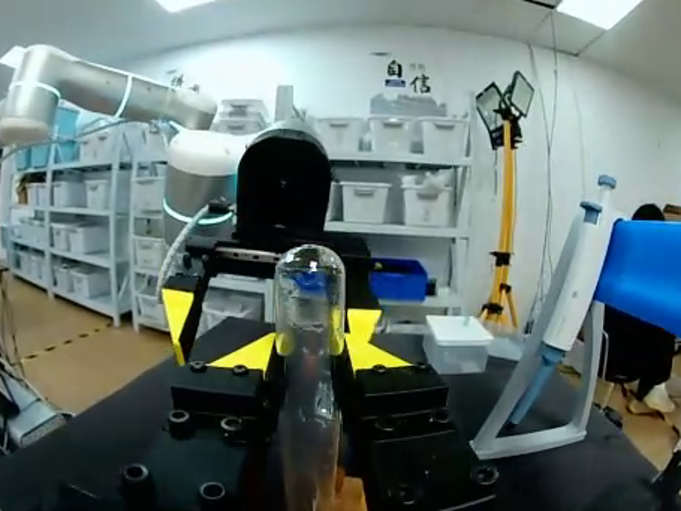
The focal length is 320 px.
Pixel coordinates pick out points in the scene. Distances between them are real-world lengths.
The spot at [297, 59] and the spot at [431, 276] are 2.06 m apart.
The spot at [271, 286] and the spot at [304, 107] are 1.41 m apart.
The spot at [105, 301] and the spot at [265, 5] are 2.89 m apart.
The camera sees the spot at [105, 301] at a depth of 2.23 m.
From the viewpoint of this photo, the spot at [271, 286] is 1.92 m away.
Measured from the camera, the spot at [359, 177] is 2.19 m away.
